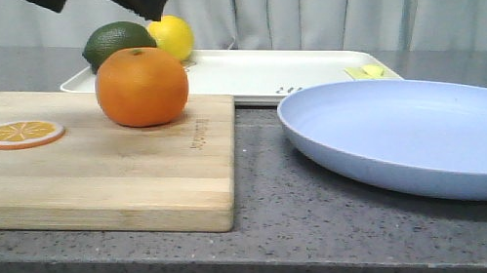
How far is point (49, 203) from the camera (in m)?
0.262
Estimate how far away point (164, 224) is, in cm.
26.4
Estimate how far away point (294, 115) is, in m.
0.412
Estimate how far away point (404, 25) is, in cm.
83.3
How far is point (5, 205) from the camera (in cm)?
26.3
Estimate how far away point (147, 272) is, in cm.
24.7
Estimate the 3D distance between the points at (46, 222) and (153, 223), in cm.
5.9
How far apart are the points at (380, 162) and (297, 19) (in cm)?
59.6
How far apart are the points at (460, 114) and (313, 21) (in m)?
0.434
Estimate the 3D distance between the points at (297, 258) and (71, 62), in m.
0.729
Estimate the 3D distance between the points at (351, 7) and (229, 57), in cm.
24.4
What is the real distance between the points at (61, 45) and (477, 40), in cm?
73.0
